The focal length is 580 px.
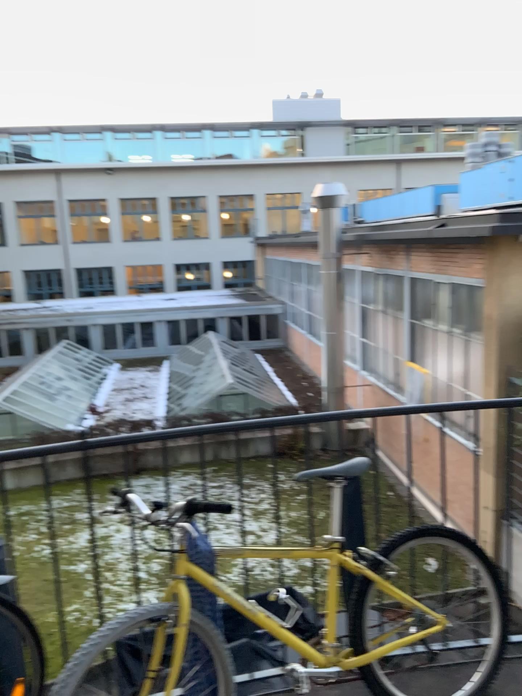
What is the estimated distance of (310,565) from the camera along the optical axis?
6.49ft

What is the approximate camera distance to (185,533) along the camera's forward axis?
1.79 m

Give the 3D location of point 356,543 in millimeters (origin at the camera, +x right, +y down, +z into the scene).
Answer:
(338, 713, 2039)

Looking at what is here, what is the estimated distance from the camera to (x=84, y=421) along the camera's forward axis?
1.94 meters

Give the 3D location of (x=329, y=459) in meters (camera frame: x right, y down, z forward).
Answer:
(0.25, 0.43, 2.10)

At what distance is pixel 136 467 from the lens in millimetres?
1944

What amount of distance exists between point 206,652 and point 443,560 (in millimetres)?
909

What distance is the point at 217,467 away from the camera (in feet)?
6.63

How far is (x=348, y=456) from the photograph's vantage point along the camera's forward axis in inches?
83.2

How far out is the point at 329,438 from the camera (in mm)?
2105

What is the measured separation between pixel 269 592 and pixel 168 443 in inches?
23.2

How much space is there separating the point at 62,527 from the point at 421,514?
126 cm

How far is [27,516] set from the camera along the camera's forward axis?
1.88 metres

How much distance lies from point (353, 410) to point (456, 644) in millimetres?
951

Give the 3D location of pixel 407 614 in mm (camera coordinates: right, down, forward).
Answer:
(507, 938, 1991)

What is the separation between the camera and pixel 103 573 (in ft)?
6.45

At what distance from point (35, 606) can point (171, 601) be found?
488 mm
